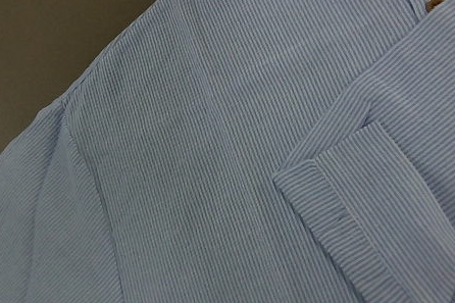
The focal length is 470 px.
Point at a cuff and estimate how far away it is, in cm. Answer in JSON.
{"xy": [360, 197], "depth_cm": 27.0}
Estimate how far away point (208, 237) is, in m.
0.301
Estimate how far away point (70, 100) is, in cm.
37.3
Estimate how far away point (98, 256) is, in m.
0.336
